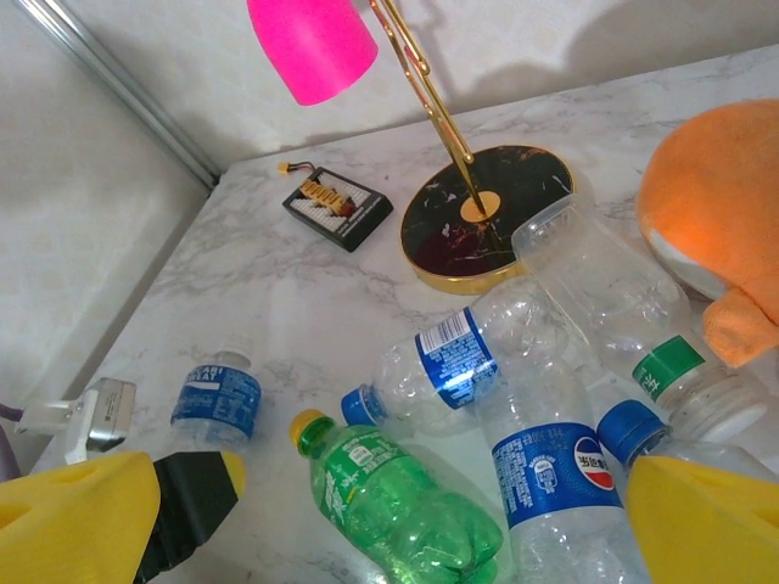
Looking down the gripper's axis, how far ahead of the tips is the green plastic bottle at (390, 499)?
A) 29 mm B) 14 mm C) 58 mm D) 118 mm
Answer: D
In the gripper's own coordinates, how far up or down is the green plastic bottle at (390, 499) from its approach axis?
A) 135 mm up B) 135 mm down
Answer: B
